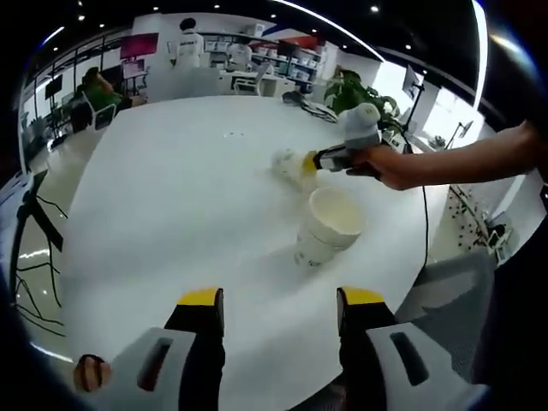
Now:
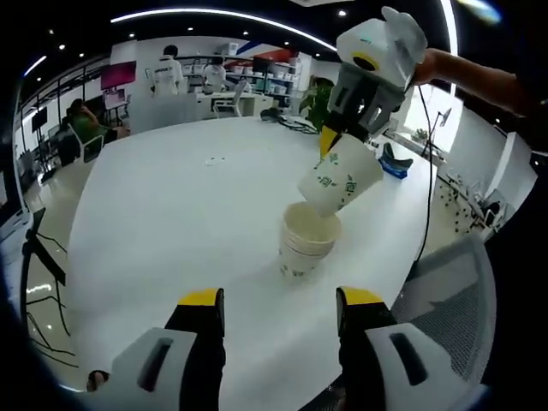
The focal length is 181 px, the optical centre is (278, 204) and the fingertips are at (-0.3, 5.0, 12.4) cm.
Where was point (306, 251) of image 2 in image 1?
[329, 241]
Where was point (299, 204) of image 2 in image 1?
[323, 190]
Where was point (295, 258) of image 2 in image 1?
[316, 246]
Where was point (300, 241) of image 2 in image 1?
[324, 229]
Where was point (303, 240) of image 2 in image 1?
[327, 229]
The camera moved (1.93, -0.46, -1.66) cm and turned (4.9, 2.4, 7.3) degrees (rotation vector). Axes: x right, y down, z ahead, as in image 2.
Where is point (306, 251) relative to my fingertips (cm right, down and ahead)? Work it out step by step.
In image 1: (329, 241)
Lens distortion: small
Without the rotation = (329, 241) rotated by (-4.9, -2.4, -7.3) degrees = (327, 250)
Shift in x = 327 - 306 = 21 px
Pixels from centre = 327 - 278 = 49 px
Depth = (focal length * move right - pixels from centre * move ahead) / shift = (181 * 1.93 - 49 * (-1.66)) / 21 = (349.33 - (-81.34)) / 21 = 430.67 / 21 = 20.5 cm
Right of the camera ≈ 3.3 cm
Down from the camera ≈ 5.5 cm
From the fingertips = (right, down, depth) - fingertips = (3.3, 5.5, 20.5) - (-0.3, 5.0, 12.4) = (3.6, 0.5, 8.1) cm
Between the fingers? no
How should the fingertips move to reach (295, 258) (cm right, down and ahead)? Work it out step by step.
In image 1: (316, 246)
Lens distortion: small
Without the rotation = (316, 246) rotated by (-4.9, -2.4, -7.3) degrees = (315, 257)
Shift in x = 315 - 295 = 20 px
Pixels from centre = 315 - 278 = 37 px
Depth = (focal length * move right - pixels from centre * move ahead) / shift = (181 * 1.93 - 37 * (-1.66)) / 20 = (349.33 - (-61.42)) / 20 = 410.75 / 20 = 20.5 cm
Right of the camera ≈ 2.0 cm
Down from the camera ≈ 6.3 cm
From the fingertips = (right, down, depth) - fingertips = (2.0, 6.3, 20.5) - (-0.3, 5.0, 12.4) = (2.3, 1.3, 8.1) cm
Between the fingers? no
